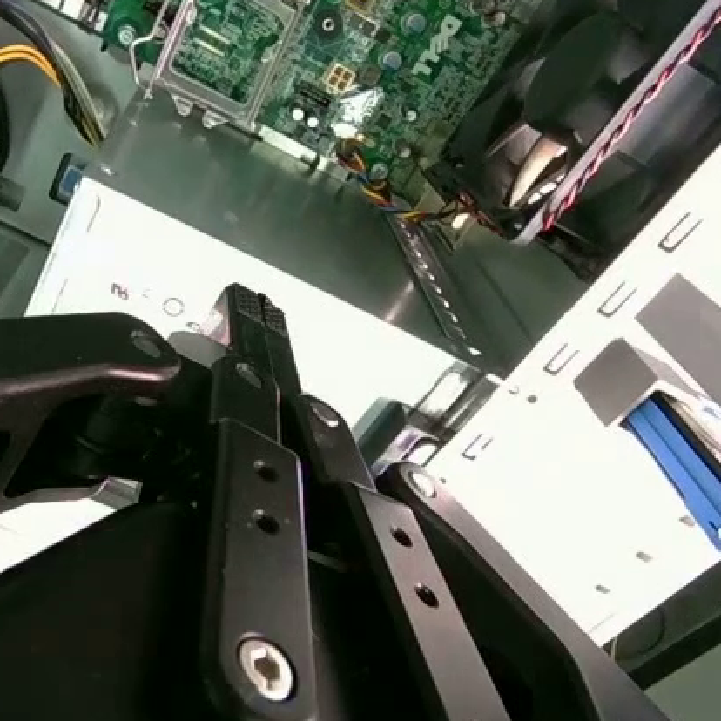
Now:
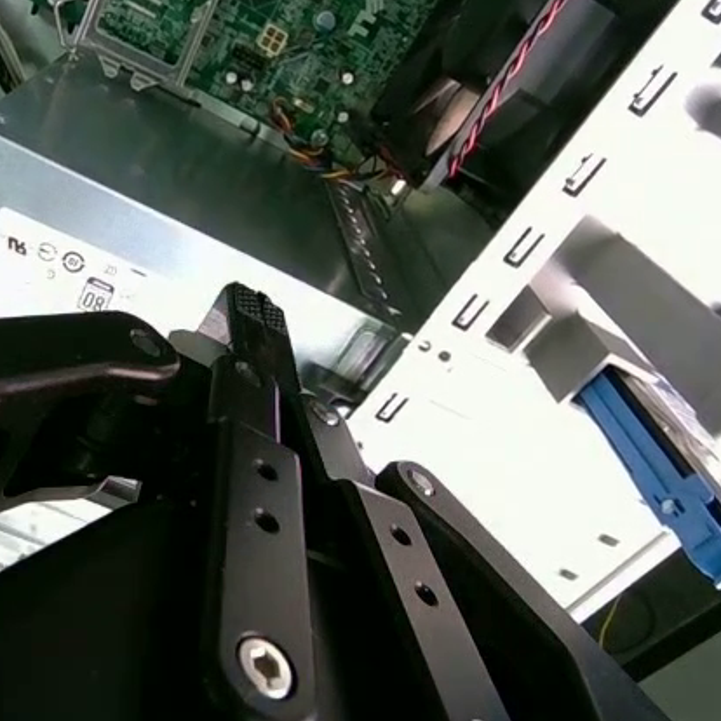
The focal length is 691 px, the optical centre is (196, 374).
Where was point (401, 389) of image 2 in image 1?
[487, 429]
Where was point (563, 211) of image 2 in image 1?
[657, 267]
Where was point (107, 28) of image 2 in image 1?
[177, 66]
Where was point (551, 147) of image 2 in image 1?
[643, 204]
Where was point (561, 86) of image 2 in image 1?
[657, 148]
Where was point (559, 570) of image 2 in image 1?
[595, 585]
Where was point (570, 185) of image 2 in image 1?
[666, 242]
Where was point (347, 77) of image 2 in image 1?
[411, 114]
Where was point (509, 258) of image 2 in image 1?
[602, 310]
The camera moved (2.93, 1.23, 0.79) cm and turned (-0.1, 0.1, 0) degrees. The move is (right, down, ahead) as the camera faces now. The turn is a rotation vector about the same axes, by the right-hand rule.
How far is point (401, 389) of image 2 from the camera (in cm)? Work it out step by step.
Match in image 1: (487, 429)
Lens distortion: small
Without the rotation = (487, 429) rotated by (0.1, -0.1, 0) degrees = (486, 428)
Disparity in x = 486 - 401 = 85 px
Pixels from centre = 486 - 196 = 290 px
Depth = (focal length * move right - pixels from centre * move ahead) / disparity = (691 * 2.93 - 290 * 0.79) / 85 = (2024.63 - 229.1) / 85 = 1795.53 / 85 = 21.1 cm
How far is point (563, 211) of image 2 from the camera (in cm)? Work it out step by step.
Match in image 1: (657, 267)
Lens distortion: small
Without the rotation = (657, 267) rotated by (0.1, -0.1, 0) degrees = (655, 266)
Disparity in x = 655 - 563 = 92 px
Pixels from centre = 655 - 196 = 459 px
Depth = (focal length * move right - pixels from centre * move ahead) / disparity = (691 * 2.93 - 459 * 0.79) / 92 = (2024.63 - 362.61) / 92 = 1662.02 / 92 = 18.1 cm
